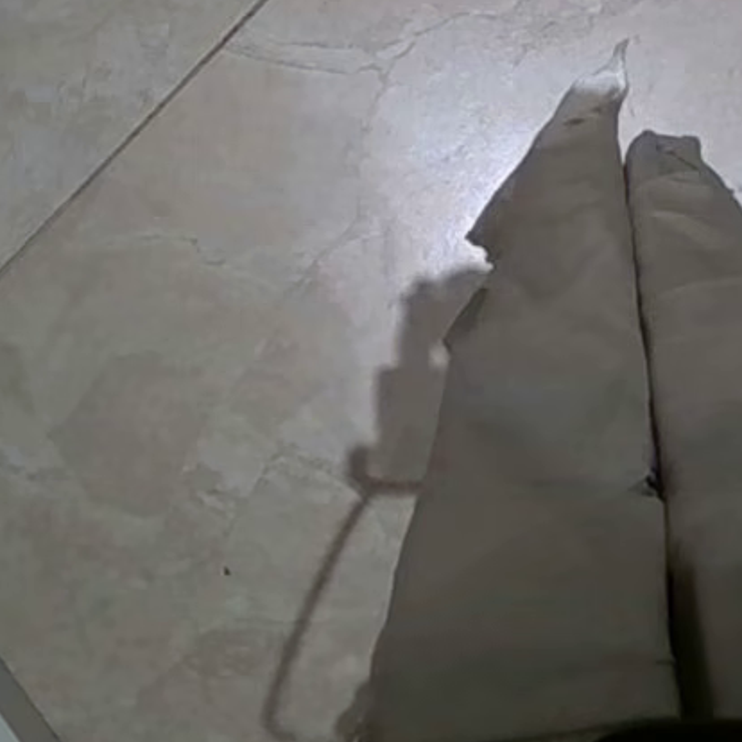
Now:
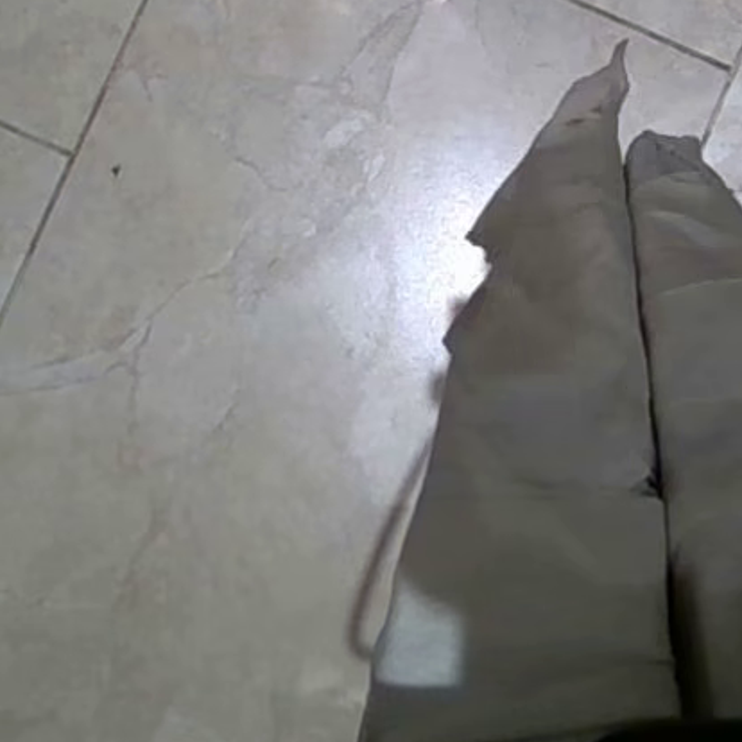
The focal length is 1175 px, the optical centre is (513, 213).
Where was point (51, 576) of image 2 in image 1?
[239, 242]
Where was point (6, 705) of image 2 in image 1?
[155, 347]
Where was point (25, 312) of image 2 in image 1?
out of view
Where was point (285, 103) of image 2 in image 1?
out of view
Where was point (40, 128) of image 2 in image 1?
out of view
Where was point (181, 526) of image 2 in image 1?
[378, 238]
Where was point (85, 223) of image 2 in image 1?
out of view
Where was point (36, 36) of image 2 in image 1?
out of view
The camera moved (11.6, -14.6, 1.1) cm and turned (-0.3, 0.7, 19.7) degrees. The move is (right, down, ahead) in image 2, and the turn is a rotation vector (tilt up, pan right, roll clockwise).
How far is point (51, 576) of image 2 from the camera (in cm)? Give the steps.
Match in image 1: (239, 242)
Lens distortion: small
Corrected for the turn = (239, 242) rotated by (0.3, -0.7, -19.7) degrees = (249, 329)
Parallax in y = 329 − 576 = -247 px
Pixels from centre = 329 − 213 = 116 px
Depth = (focal length × move down − pixels from centre × move ahead) / parallax = (1175 × (-14.6) − 116 × 1.1) / (-247) = (-17155 − 127.6) / (-247) = -17282.6 / (-247) = 70.0 cm
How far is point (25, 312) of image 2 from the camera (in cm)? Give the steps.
Match in image 1: out of view, so can't triangulate
Depth ≈ 69.6 cm
